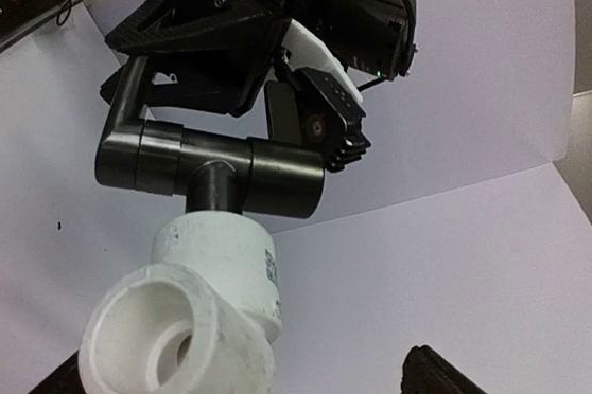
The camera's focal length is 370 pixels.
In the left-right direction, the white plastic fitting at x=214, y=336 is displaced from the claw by 0.4 inches left.
